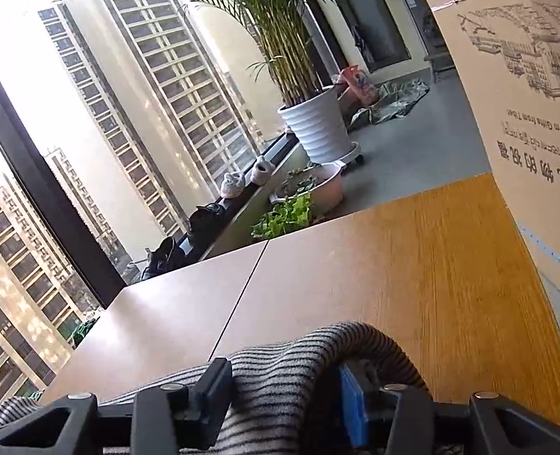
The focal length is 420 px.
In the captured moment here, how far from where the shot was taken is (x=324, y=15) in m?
3.59

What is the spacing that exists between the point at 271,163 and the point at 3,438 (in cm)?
210.2

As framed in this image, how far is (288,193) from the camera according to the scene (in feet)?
6.01

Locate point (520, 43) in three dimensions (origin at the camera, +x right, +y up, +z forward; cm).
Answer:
(39.9, 31.9, 57.2)

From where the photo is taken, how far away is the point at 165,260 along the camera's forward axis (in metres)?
1.36

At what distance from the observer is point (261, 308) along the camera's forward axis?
0.38 m

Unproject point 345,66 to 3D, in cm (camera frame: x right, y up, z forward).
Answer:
(60.6, 153.3, 373.9)

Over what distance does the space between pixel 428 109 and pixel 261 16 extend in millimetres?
1236

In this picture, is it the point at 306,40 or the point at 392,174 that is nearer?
the point at 392,174

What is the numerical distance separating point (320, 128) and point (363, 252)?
1.77m

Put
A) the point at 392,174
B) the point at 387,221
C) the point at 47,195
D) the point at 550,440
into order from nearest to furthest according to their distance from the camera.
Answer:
the point at 550,440 → the point at 387,221 → the point at 47,195 → the point at 392,174

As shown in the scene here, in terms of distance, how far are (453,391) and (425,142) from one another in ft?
6.62

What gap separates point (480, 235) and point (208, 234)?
133.3 cm

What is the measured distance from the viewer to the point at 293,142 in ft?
7.77

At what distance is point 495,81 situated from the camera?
737 mm

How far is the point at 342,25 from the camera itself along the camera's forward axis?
3.61m

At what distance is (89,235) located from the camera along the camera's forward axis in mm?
1146

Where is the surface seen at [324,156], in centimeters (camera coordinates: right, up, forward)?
(22.9, 36.5, 213.7)

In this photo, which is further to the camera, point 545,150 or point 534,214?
point 534,214

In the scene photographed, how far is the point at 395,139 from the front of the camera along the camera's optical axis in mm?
2287

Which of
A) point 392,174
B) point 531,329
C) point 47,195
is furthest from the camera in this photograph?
point 392,174

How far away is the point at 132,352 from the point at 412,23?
3.85m

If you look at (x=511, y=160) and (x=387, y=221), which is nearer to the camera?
(x=387, y=221)
